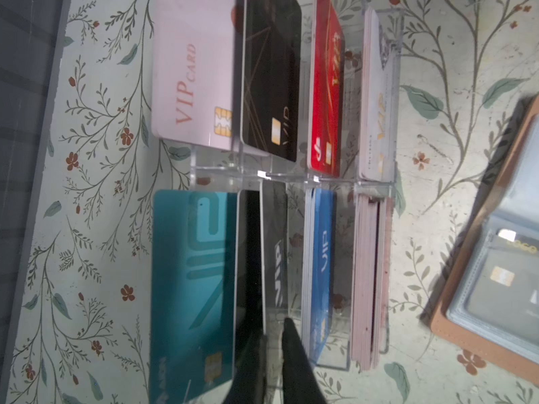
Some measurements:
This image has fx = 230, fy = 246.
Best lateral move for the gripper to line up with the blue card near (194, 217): left.
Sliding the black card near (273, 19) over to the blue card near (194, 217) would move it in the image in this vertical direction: down.
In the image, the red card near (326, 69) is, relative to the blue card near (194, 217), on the right.
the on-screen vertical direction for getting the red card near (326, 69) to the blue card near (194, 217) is down
